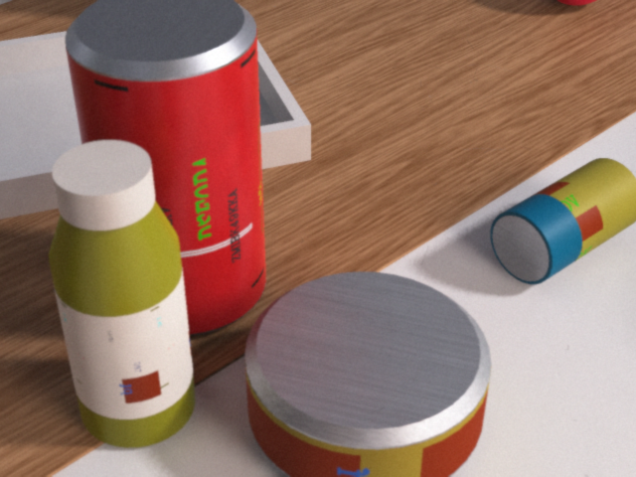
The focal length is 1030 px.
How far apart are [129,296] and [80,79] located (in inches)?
3.06

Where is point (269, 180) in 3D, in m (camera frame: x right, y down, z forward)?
(-0.023, -0.028, 0.490)

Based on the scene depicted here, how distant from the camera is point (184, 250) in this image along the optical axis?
0.374 metres

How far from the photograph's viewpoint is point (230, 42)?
341 mm

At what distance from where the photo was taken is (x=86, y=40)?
1.120 feet

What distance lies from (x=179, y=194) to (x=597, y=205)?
178mm

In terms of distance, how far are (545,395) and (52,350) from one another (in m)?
0.189

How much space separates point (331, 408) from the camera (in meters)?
0.332

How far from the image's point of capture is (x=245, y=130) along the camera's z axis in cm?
36.2

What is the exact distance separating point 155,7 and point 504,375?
187 millimetres

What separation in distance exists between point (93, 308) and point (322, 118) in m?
0.240

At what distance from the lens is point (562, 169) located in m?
0.500

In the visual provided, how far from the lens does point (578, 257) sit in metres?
0.430

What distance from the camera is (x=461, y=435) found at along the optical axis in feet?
1.114

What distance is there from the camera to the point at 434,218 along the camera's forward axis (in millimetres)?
467

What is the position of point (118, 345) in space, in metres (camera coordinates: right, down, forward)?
(-0.064, 0.034, 0.330)

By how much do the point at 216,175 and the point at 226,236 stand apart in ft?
0.092

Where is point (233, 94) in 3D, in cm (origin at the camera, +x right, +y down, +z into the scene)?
(-2.9, -4.8, 34.7)
